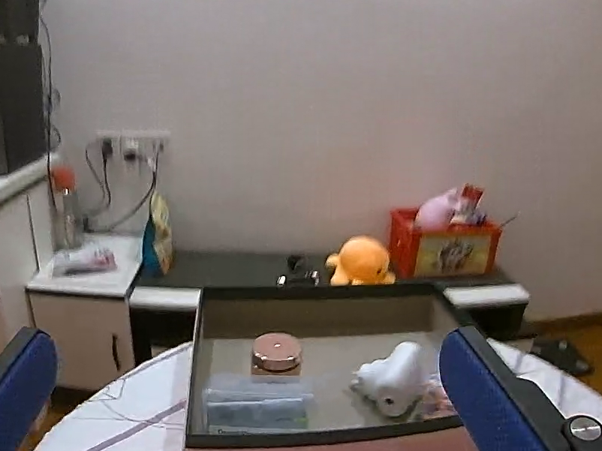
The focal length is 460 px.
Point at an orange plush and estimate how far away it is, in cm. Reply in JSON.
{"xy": [361, 263], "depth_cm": 125.6}
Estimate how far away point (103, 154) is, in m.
1.465
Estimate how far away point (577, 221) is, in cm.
154.2
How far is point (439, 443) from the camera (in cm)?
30.0
